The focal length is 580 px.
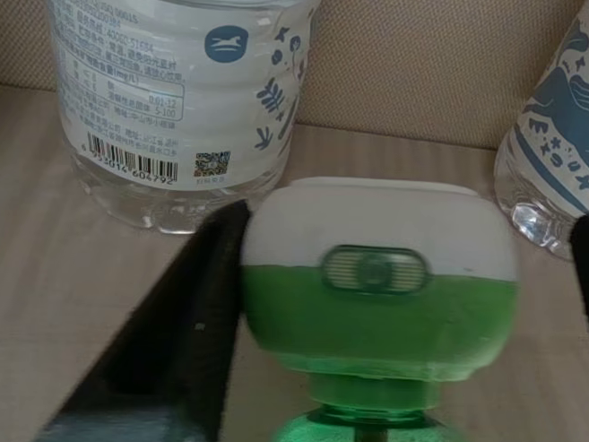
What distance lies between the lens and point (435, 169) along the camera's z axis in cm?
23.4

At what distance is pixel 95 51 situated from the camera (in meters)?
0.14

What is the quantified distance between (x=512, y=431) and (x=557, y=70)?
117mm

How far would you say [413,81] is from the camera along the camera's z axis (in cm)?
23.3

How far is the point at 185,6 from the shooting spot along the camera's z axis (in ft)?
0.44

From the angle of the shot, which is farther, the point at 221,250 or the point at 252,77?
the point at 252,77

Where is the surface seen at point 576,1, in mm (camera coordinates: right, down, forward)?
(102, -80, 203)

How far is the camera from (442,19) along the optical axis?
21.6cm

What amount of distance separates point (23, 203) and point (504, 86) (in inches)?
7.12

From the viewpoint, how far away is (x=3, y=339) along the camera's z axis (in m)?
0.16

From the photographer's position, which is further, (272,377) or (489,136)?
(489,136)

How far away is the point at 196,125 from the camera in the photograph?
155mm

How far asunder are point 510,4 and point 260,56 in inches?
4.48

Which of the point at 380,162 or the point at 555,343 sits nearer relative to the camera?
the point at 555,343

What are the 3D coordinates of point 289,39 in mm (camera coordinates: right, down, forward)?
(-1, -46, 152)

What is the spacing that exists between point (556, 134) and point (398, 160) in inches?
2.67

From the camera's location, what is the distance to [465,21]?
21.6cm

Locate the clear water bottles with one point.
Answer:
[183, 57]
